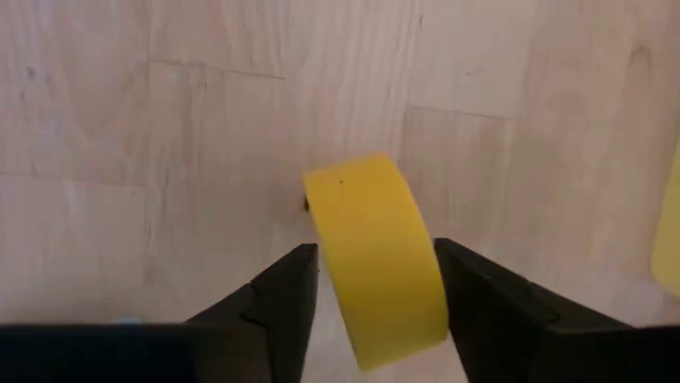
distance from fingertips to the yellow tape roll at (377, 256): 3 cm
